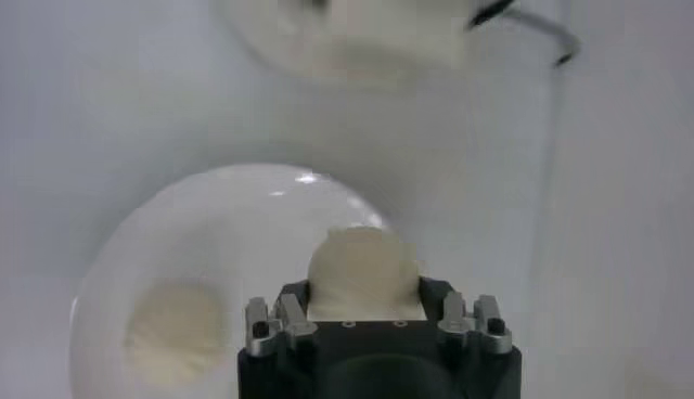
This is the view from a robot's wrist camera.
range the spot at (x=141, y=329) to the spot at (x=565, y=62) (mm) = 577
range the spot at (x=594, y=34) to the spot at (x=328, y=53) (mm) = 381
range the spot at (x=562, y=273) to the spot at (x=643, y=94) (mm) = 291
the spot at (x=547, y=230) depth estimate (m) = 0.453
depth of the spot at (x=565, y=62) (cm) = 46.7
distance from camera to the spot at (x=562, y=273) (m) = 0.459
